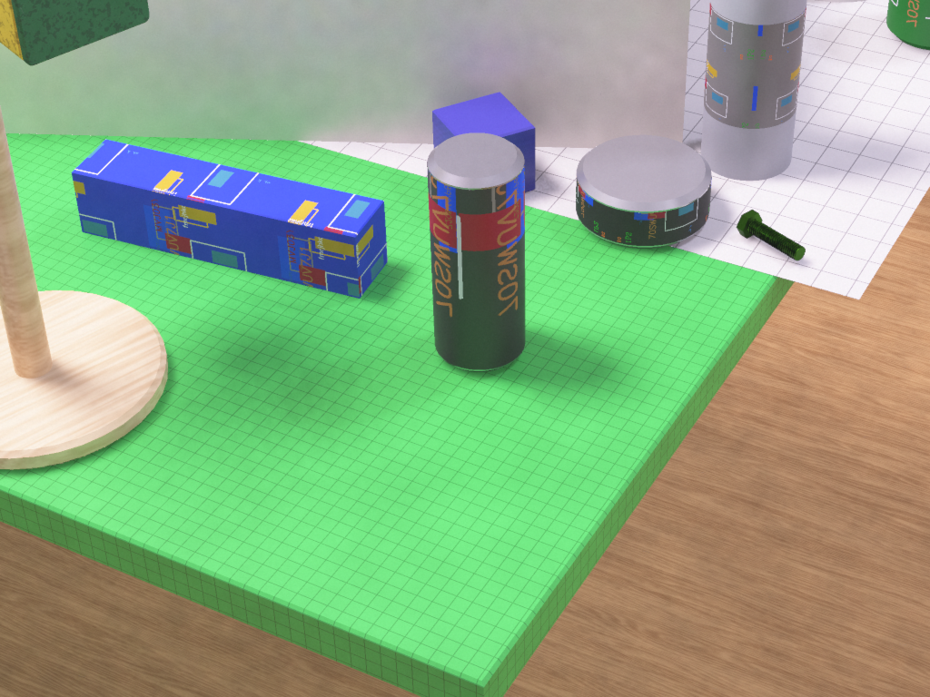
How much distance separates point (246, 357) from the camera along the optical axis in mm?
1124

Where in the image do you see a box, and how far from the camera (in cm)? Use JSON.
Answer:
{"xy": [232, 217], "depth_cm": 116.6}

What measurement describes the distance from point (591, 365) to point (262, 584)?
0.246 metres

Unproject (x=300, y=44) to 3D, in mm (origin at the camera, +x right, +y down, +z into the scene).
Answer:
(-108, -200, 1258)

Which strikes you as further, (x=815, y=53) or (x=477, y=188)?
(x=815, y=53)

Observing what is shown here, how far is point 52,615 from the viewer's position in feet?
7.330

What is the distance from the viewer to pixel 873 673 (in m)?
2.135

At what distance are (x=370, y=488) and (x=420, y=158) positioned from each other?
32.4cm

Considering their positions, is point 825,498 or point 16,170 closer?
point 16,170

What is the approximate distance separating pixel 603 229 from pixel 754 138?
0.123 m

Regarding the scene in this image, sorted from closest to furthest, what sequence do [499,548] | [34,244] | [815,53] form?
[499,548] < [34,244] < [815,53]

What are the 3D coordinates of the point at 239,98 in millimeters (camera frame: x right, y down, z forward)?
(-151, -168, 1289)

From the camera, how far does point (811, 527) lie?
91.29 inches

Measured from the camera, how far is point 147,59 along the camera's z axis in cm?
127.6

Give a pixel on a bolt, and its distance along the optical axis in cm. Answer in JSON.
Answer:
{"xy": [768, 235], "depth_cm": 118.8}

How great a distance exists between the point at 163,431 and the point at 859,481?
146.8cm

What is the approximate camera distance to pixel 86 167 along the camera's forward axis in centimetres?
120.1

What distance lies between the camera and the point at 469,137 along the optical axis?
3.463ft

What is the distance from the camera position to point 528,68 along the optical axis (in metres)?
1.256
